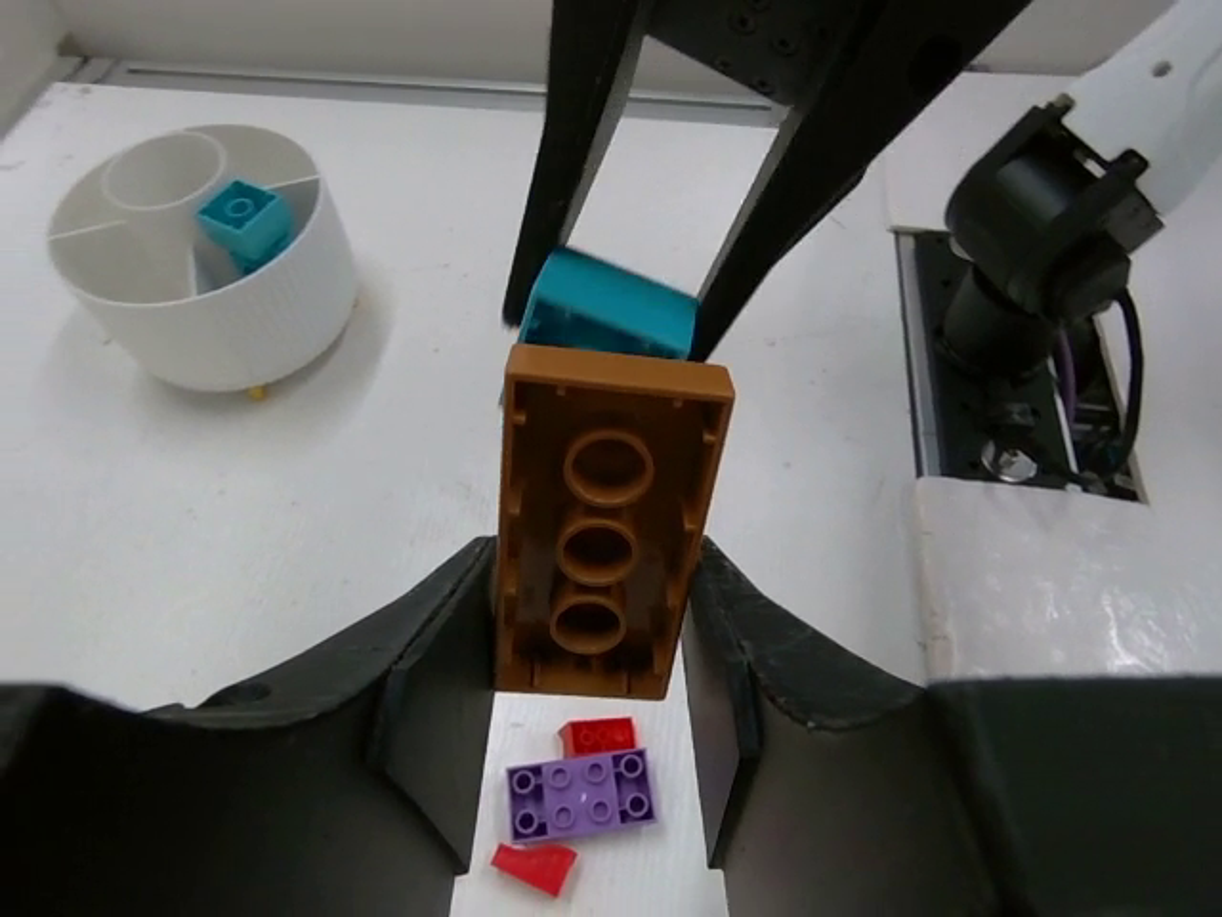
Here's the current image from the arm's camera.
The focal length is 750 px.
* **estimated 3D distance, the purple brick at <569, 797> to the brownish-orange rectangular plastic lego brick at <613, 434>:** 26.1cm.
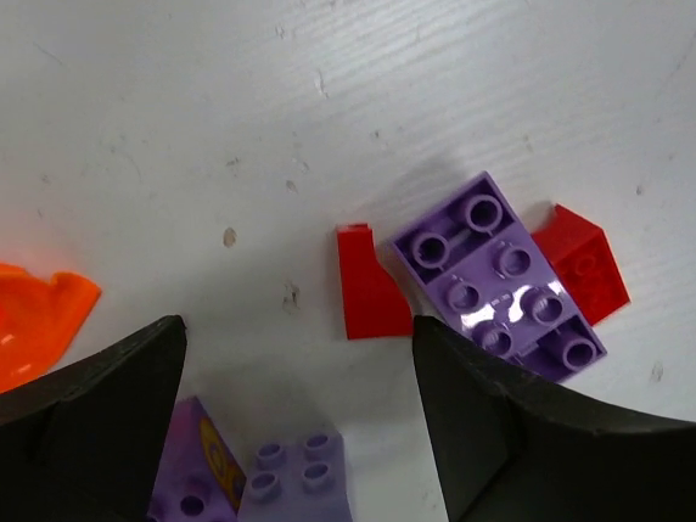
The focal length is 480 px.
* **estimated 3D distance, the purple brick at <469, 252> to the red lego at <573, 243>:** 3.0cm.
